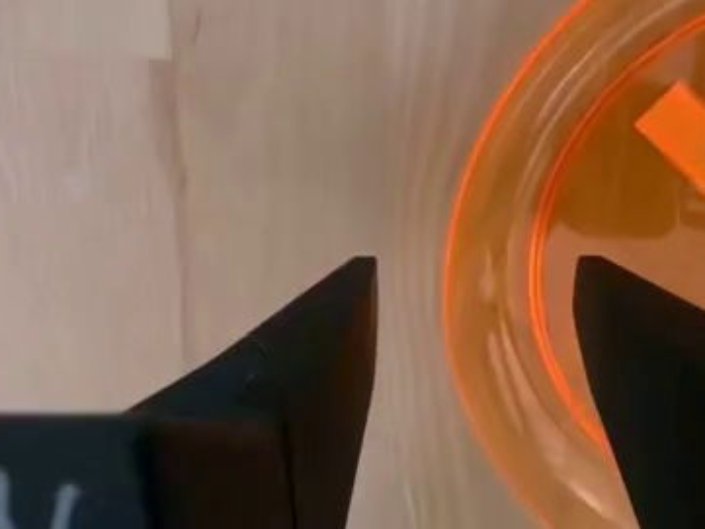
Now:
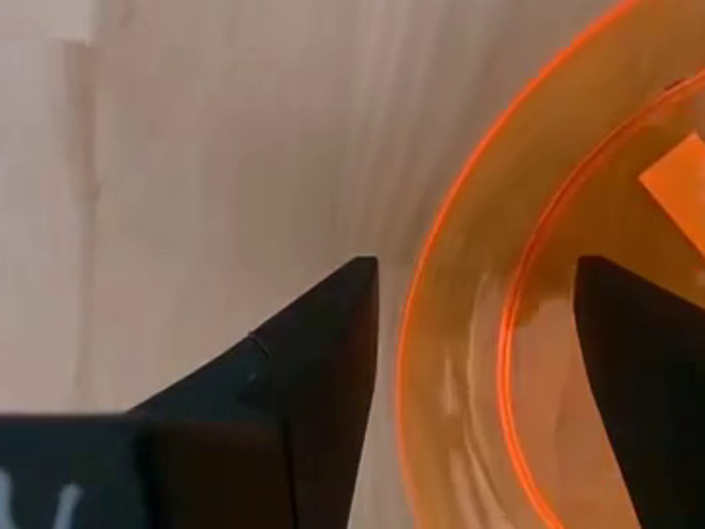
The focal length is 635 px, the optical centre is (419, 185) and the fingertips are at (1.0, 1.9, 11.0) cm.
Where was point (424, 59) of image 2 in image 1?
[443, 42]
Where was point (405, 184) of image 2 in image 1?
[438, 144]
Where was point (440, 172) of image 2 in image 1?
[466, 133]
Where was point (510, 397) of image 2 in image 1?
[544, 320]
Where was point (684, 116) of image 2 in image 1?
[669, 67]
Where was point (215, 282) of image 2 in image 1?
[289, 239]
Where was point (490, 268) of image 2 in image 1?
[517, 208]
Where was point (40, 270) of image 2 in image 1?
[143, 250]
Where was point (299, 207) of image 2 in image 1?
[353, 170]
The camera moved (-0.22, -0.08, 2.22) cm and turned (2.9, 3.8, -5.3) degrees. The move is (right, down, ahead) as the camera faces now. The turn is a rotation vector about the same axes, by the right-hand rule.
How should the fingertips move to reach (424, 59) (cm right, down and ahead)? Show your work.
Match in image 1: (443, 42)
Lens distortion: small
Without the rotation = (443, 42) rotated by (-2.9, -3.8, 5.3) degrees = (412, 76)
Shift in y = 76 - 59 = 17 px
Pixels from centre = 76 - 185 = -109 px
Depth = (focal length * move down - pixels from centre * move ahead) / shift = (635 * (-0.08) - (-109) * 2.22) / 17 = (-50.8 - (-241.98)) / 17 = 191.18 / 17 = 11.2 cm
Right of the camera = (x - centre x) * depth / focal length = (424 - 419) * 11.2 / 635 = 0.1 cm
Down from the camera = (y - centre y) * depth / focal length = (59 - 185) * 11.2 / 635 = -2.2 cm
Offset = (right, down, depth) - fingertips = (0.1, -2.2, 11.2) - (1.0, 1.9, 11.0) = (-0.9, -4.1, 0.2) cm
Between the fingers? no
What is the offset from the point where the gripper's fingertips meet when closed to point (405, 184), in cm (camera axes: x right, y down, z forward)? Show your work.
Match in image 1: (438, 144)
Lens distortion: small
Without the rotation = (438, 144) rotated by (-2.9, -3.8, 5.3) degrees = (398, 176)
Shift in y = 176 - 184 = -8 px, too small to triangulate
Estimated depth: about 11.4 cm
Right of the camera = (x - centre x) * depth / focal length = (405 - 419) * 11.4 / 635 = -0.3 cm
Down from the camera = (y - centre y) * depth / focal length = (184 - 185) * 11.4 / 635 = 0.0 cm
Offset = (right, down, depth) - fingertips = (-0.3, 0.0, 11.4) - (1.0, 1.9, 11.0) = (-1.3, -1.9, 0.4) cm
Between the fingers? maybe
